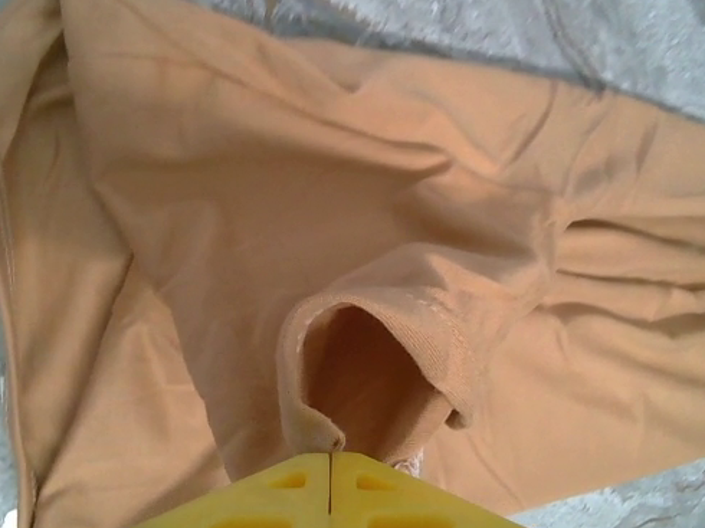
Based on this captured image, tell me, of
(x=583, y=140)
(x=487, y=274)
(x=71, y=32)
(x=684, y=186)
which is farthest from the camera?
(x=684, y=186)

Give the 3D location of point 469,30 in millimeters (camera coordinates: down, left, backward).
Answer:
(-105, -53, -260)

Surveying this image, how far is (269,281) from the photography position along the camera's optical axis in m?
0.200

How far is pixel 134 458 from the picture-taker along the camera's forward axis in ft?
0.645

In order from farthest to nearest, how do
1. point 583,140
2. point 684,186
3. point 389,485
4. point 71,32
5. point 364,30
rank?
point 684,186 > point 583,140 > point 364,30 > point 71,32 > point 389,485

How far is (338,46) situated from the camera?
22.8cm

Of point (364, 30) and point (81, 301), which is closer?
point (81, 301)

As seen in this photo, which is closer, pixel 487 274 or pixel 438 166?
pixel 487 274

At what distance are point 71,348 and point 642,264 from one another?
0.279 metres

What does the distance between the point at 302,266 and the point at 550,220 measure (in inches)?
5.09

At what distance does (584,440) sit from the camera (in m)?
0.299

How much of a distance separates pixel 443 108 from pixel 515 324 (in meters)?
0.105

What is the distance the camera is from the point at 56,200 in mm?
183

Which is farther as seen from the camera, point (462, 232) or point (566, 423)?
point (566, 423)

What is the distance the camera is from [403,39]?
0.801ft

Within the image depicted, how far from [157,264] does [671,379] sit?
291 mm

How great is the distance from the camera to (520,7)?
0.273 metres

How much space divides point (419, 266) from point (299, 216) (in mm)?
52

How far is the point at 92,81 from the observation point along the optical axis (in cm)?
17.8

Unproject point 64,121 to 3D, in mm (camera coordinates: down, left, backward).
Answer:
(-48, 97, -184)

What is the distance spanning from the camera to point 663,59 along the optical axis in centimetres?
32.0

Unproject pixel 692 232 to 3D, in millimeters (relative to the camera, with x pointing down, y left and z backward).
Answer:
(-18, -191, -325)

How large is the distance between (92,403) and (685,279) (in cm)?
31.1
